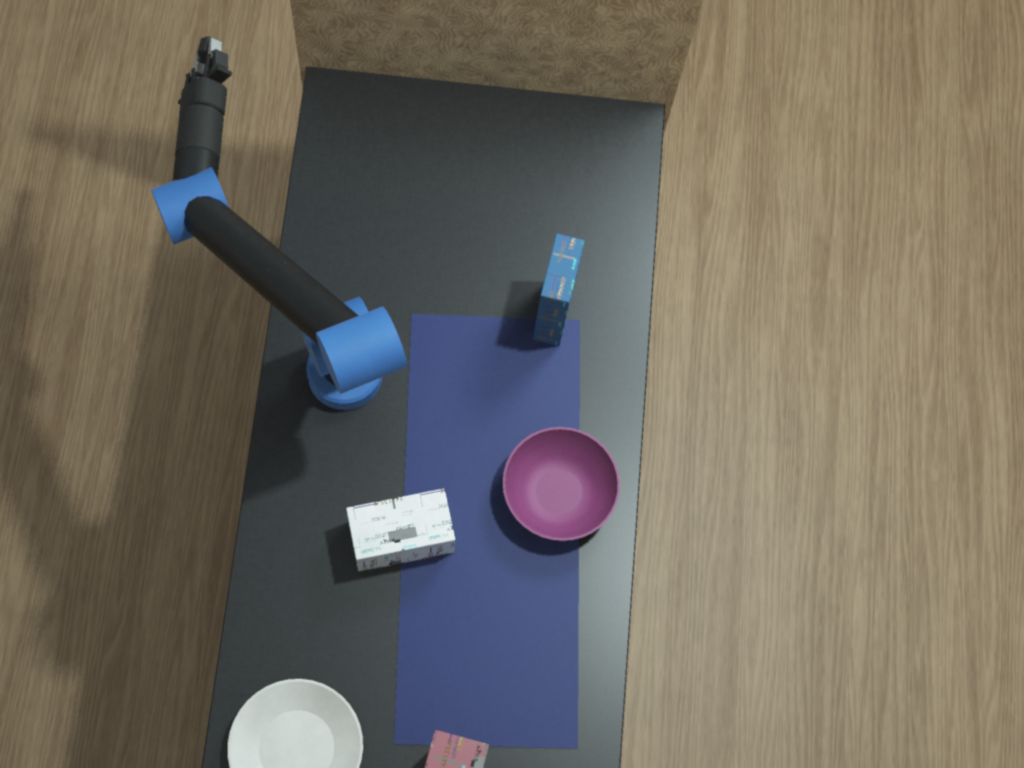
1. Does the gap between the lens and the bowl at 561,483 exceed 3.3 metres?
no
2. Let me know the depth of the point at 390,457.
2.18 metres
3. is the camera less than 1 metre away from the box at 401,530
no
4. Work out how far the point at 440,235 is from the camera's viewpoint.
2.29 metres
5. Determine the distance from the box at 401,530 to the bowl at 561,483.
0.23 metres
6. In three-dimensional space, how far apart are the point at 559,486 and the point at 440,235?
0.39 metres
